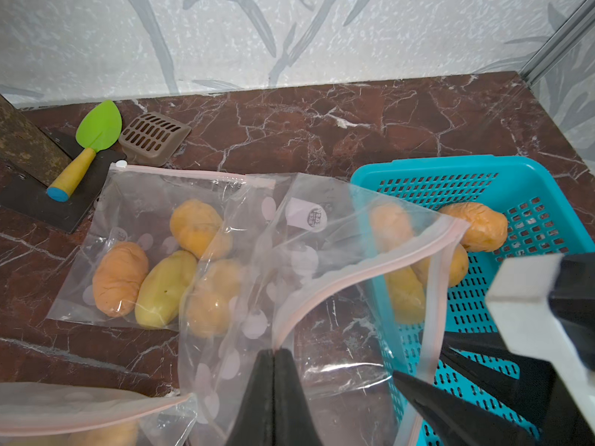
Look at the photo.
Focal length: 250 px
Query: How far into the scene is the point at (180, 212), counting from the camera? Answer in a sentence.
Result: The point at (180, 212) is at a depth of 316 millimetres.
Query: Which has the larger distance to the camera, the point at (133, 140) or the point at (150, 307)? Answer in a sentence.
Result: From the camera's viewpoint, the farther of the point at (133, 140) and the point at (150, 307) is the point at (133, 140).
Query: In this picture, how far from the camera is the point at (406, 110)? Answer in a sentence.
Result: Along the camera's viewing axis, the point at (406, 110) is 522 millimetres out.
Query: Find the real distance, not the image one, between the point at (318, 417) and the point at (133, 140). Answer in a sentence.
Result: The real-world distance between the point at (318, 417) and the point at (133, 140) is approximately 456 millimetres.
Query: Straight-line distance, the point at (478, 317) to the point at (150, 307)? Reply in plain English.
Result: Straight-line distance, the point at (478, 317) to the point at (150, 307): 424 millimetres.
Query: Seen from the camera, which is farther off, the point at (318, 417) or the point at (418, 22)? Answer in a sentence.
Result: Between the point at (318, 417) and the point at (418, 22), the one lying at greater depth is the point at (418, 22).
